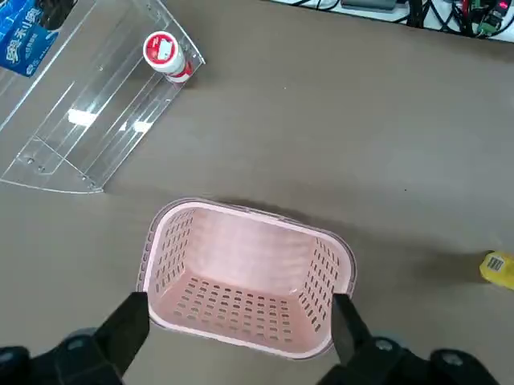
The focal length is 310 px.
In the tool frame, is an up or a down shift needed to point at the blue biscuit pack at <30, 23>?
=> Up
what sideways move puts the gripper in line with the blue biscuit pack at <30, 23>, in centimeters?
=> Left 24.3 centimeters
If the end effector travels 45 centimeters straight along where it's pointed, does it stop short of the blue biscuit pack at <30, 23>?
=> No
